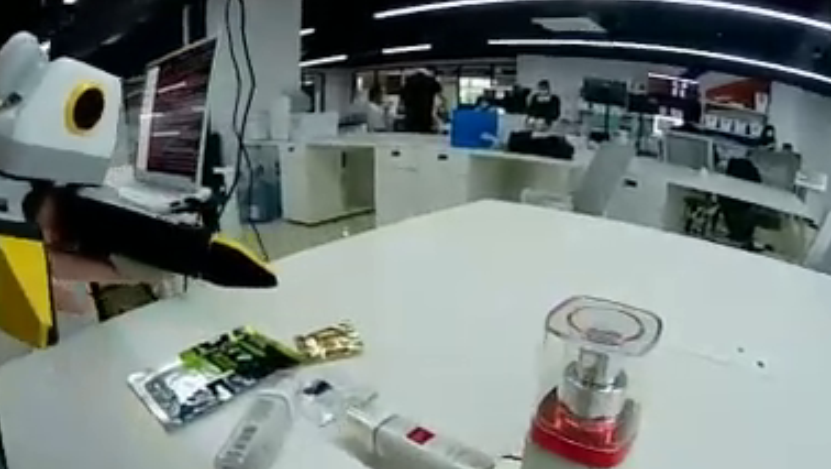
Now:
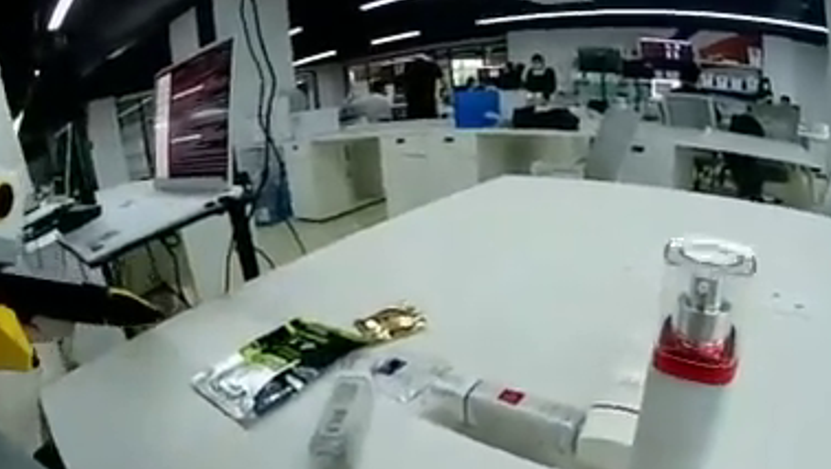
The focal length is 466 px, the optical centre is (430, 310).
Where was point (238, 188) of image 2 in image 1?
[207, 190]
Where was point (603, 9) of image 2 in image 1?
[615, 41]
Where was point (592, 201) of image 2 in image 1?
[566, 235]
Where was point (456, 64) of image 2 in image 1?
[464, 82]
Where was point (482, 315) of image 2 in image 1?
[422, 344]
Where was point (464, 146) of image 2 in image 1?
[457, 165]
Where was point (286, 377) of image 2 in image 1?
[217, 387]
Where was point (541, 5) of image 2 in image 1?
[554, 31]
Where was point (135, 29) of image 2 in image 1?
[129, 19]
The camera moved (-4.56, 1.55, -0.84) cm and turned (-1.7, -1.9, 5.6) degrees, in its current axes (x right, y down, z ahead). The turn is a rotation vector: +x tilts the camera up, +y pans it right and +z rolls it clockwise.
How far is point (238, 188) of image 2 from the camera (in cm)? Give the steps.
Match in image 1: (207, 190)
Lens distortion: too large to triangulate
Depth ~ 66.1 cm
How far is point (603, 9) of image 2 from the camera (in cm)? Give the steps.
Match in image 1: (615, 41)
Lens distortion: too large to triangulate
Depth ~ 483.5 cm
